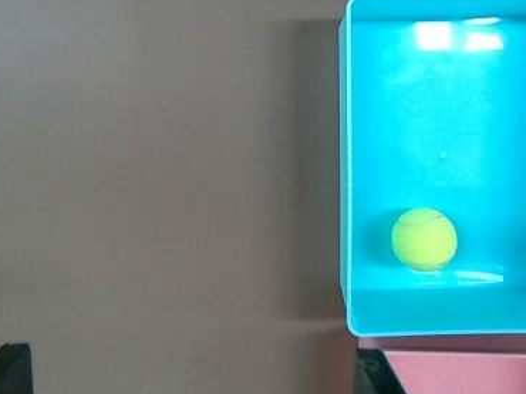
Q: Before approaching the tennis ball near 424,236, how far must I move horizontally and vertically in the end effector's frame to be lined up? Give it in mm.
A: Right by 207 mm / down by 63 mm.
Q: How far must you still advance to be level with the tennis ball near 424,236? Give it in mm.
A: About 385 mm.
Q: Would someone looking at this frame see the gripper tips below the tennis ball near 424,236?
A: Yes.
